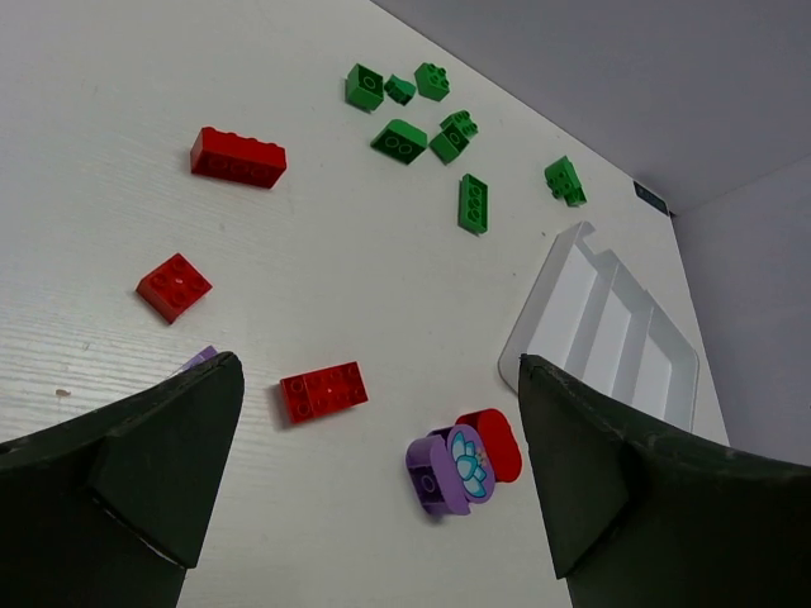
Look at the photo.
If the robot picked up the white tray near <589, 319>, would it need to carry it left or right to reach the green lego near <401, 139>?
left
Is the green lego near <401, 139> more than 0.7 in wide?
yes
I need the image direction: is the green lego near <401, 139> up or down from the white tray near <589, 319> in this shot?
up
